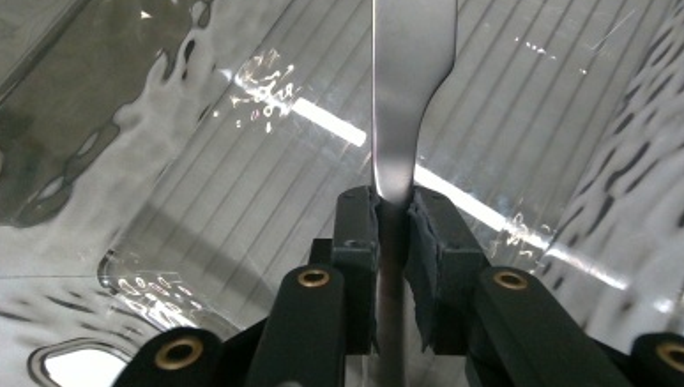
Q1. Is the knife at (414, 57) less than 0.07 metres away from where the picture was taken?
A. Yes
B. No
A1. B

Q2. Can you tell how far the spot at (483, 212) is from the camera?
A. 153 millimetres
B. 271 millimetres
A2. A

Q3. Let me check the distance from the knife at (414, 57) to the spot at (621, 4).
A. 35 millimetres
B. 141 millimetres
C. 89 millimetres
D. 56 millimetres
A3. B

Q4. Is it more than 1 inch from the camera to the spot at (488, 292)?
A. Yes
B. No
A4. A

